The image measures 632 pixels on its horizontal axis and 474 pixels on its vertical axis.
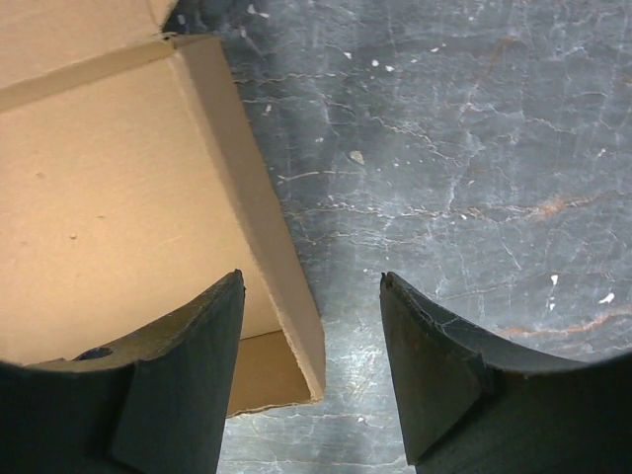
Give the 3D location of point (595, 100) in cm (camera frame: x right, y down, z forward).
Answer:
(14.3, -7.1, 19.5)

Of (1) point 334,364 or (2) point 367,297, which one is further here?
(1) point 334,364

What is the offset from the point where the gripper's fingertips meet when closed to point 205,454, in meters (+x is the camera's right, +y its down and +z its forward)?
(-0.026, 0.039, -0.051)

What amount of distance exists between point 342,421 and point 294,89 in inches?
10.43

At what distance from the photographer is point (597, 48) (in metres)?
0.183

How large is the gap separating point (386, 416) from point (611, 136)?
0.836 feet

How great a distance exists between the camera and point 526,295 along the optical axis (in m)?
0.260

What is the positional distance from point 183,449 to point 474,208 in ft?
0.647

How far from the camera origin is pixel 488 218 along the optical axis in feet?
0.748

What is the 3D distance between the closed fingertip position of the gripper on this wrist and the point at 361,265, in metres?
0.097

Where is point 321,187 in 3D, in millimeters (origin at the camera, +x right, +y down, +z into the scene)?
(3, -28, 213)

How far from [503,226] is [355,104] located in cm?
11.7

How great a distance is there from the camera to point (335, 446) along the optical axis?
340 millimetres

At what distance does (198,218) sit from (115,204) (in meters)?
0.046

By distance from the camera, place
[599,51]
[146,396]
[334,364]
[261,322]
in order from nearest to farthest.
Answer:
1. [146,396]
2. [599,51]
3. [261,322]
4. [334,364]

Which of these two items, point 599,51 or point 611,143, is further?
point 611,143

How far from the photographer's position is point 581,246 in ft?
0.792

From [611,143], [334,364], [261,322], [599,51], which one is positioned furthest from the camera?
[334,364]

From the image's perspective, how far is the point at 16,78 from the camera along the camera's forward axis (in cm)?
12.5

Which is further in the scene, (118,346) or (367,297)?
(367,297)

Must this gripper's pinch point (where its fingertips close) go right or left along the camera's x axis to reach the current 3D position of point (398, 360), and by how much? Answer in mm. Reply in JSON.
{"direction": "right", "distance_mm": 28}

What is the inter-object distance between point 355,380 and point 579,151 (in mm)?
213

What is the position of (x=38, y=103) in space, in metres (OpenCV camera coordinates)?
(-0.134, -0.065, 0.184)

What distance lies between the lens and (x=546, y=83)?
19.0 centimetres

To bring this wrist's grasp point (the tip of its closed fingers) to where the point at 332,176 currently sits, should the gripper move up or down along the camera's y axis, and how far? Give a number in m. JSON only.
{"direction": "up", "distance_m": 0.051}

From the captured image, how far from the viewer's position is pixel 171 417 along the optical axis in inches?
2.95

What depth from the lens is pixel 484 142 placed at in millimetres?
204
